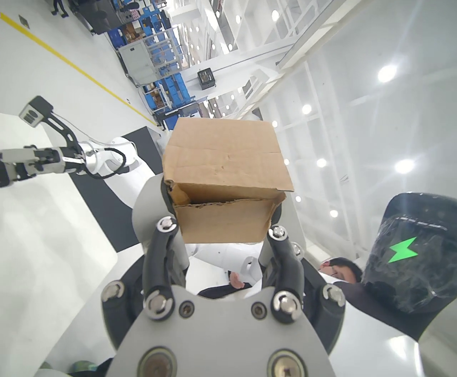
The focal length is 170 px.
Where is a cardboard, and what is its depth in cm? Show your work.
Pixel: (226, 174)
Opposite edges: (164, 180), (290, 180)
Size in the image = 290 − 164 = 126 px
Physical size ≈ 7.5 cm
Distance = focal length × physical size ÷ size in the image = 170 × 7.5 ÷ 126 = 10.1 cm
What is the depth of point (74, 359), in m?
0.89
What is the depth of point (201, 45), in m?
6.75
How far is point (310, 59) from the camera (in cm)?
588.3
